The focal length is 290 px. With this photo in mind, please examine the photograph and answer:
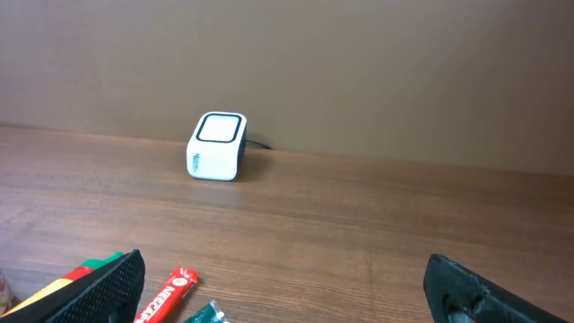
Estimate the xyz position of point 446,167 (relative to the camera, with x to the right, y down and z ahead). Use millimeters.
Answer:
(337, 14, 603)

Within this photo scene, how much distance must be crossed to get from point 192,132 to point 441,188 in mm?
520

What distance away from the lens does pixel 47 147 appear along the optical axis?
0.60m

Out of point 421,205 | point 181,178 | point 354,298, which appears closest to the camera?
point 354,298

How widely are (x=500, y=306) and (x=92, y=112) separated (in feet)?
2.57

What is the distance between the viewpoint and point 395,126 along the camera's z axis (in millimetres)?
593

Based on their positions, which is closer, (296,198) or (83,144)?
(296,198)

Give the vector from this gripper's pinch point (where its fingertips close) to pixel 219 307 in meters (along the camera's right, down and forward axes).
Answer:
(-0.064, 0.111, 0.193)

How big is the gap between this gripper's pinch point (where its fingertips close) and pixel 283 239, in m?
0.30

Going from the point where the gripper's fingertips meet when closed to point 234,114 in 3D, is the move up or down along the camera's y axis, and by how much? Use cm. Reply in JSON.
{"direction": "up", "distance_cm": 12.5}

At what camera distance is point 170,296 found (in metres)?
0.28

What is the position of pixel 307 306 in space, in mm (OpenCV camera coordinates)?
(23, 148, 294)

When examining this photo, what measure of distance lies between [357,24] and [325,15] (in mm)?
60

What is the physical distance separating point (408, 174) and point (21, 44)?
84.6 centimetres

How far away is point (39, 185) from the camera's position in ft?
1.55

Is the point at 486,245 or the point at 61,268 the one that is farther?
the point at 486,245

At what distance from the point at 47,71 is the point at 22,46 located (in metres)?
0.06

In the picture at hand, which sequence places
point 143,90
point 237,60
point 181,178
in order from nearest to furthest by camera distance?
1. point 181,178
2. point 237,60
3. point 143,90

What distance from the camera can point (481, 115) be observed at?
563 millimetres

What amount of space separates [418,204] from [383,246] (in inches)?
5.31

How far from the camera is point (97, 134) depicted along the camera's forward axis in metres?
0.68

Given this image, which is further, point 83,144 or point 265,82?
point 83,144

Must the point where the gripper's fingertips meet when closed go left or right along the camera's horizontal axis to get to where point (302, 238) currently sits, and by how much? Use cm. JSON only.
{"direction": "right", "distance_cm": 2.5}

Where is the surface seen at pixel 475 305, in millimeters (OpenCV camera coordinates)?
(47, 36, 71)

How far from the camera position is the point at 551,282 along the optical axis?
1.104ft

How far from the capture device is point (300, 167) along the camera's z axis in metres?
0.57

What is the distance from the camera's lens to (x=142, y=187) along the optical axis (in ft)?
1.57
